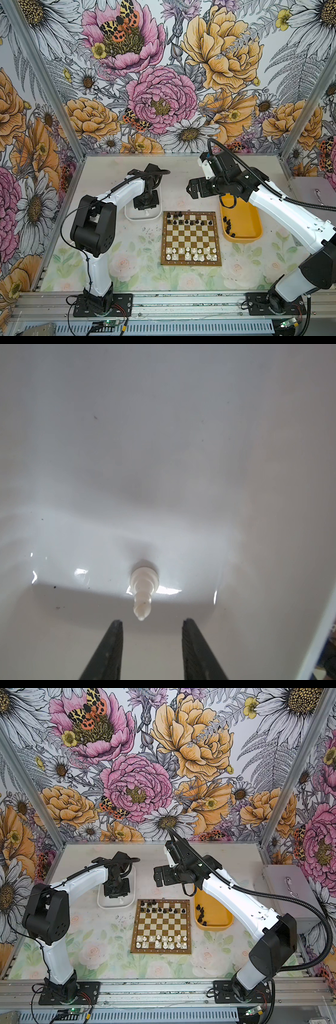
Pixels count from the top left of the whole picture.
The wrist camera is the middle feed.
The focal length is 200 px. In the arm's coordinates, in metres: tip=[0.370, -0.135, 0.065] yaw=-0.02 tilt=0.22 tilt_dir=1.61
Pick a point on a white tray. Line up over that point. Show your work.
White tray: pixel (152, 438)
Going straight down, the gripper lands at: (152, 601)
Offset right in the picture ≈ 0.001 m
Offset up in the picture ≈ 0.086 m
Picture right, in the arm's axes = (cos(yaw), sin(yaw)) = (cos(-0.02), sin(-0.02)) = (1.000, -0.020)
Picture up, in the arm's axes = (-sin(yaw), cos(yaw)) = (0.020, 1.000)
Move = offset right · picture right + offset up · picture up = 0.001 · (1.000, -0.020) + 0.086 · (0.020, 1.000) = (0.003, 0.086) m
Target = tip + move = (0.370, -0.135) + (0.003, 0.086) = (0.373, -0.049) m
Length of the move = √(0.003² + 0.086²) = 0.086 m
Lined up before moving (within 0.02 m)? 0.086 ≥ 0.02, so no
